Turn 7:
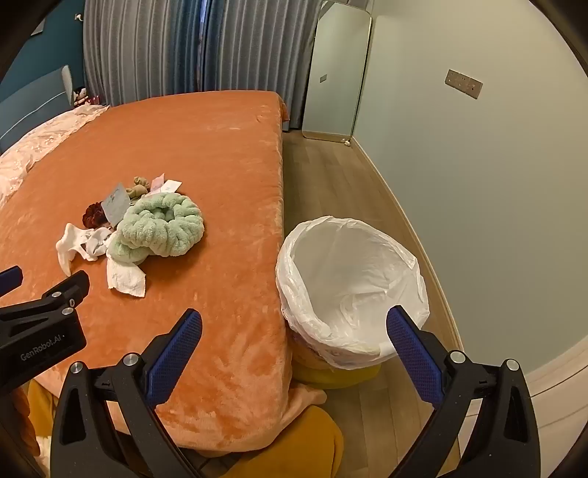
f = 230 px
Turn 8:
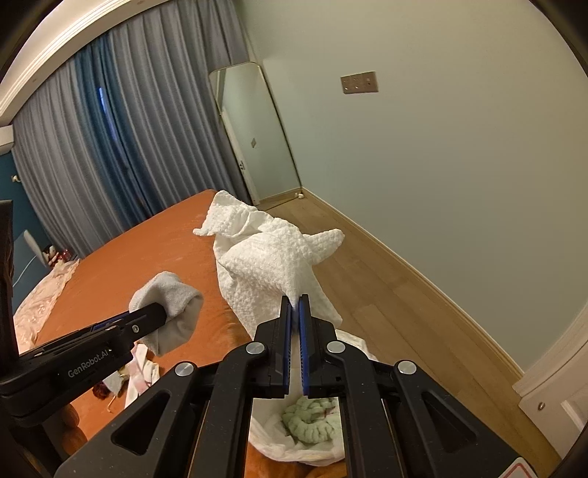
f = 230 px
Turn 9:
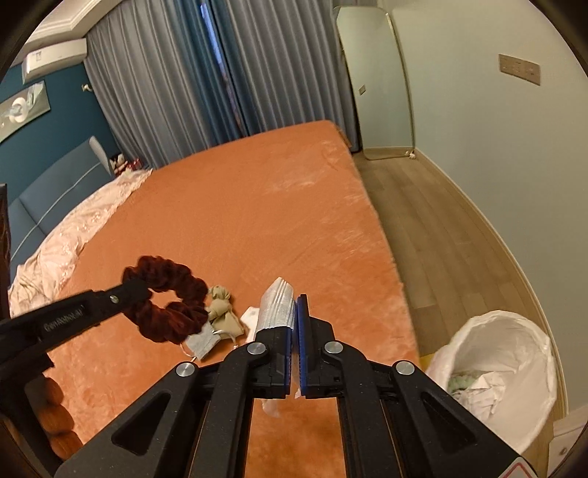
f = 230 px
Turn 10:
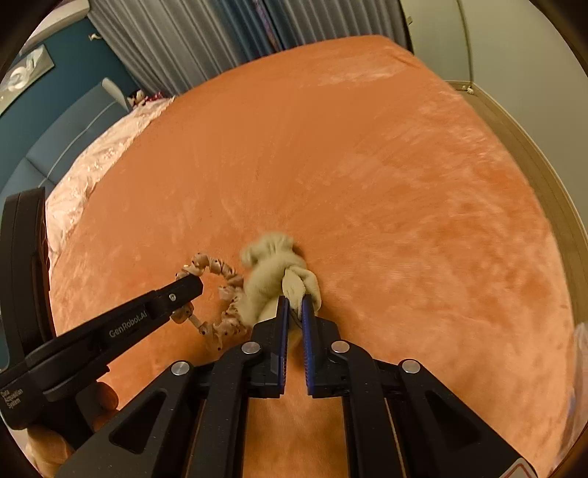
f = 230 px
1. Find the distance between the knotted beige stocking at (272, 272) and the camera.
15 centimetres.
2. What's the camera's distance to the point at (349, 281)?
18 centimetres.
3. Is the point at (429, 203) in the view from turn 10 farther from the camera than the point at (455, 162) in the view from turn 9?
No.
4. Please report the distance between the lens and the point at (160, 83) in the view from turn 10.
146 centimetres.
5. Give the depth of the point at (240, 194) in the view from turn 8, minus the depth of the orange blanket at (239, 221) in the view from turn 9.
146 centimetres.
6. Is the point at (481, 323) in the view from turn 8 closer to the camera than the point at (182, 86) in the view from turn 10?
Yes.
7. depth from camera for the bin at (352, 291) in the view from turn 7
52 centimetres.
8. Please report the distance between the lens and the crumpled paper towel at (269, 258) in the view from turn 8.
13 centimetres.
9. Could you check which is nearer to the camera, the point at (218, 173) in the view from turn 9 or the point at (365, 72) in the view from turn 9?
The point at (218, 173) in the view from turn 9.
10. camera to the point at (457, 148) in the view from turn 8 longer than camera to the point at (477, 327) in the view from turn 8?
No.
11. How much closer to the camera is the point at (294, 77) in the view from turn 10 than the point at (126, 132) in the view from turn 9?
116 centimetres.
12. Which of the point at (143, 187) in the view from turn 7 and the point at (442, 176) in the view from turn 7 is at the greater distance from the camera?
The point at (442, 176) in the view from turn 7.
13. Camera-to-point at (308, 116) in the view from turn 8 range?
140 centimetres.
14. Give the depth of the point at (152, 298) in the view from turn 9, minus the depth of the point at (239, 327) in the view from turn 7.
20 centimetres.
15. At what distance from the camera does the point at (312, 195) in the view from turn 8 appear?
202 centimetres.
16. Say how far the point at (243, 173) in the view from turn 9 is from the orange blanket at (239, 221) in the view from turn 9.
35 centimetres.
